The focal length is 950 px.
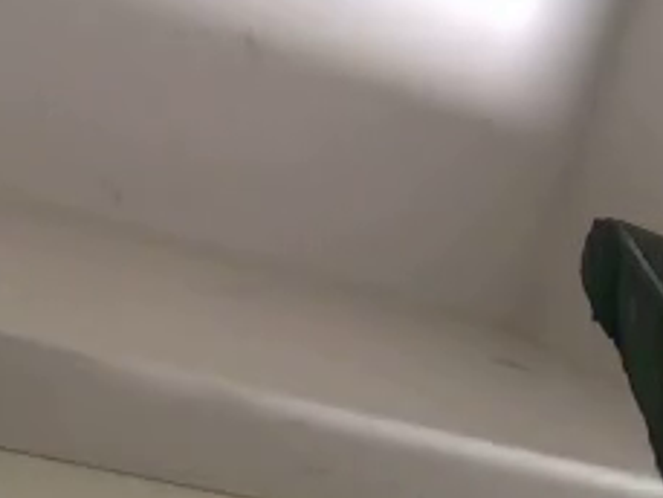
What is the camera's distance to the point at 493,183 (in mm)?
297

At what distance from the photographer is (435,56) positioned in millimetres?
285

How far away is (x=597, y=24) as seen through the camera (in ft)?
0.987

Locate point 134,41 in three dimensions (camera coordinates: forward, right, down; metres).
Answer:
(0.261, -0.055, -0.058)

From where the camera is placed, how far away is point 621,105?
292 millimetres

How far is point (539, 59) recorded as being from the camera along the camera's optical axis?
11.77 inches

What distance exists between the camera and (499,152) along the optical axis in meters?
0.297

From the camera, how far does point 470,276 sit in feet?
0.981

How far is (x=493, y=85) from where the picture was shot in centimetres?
29.5

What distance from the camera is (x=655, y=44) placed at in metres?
0.285
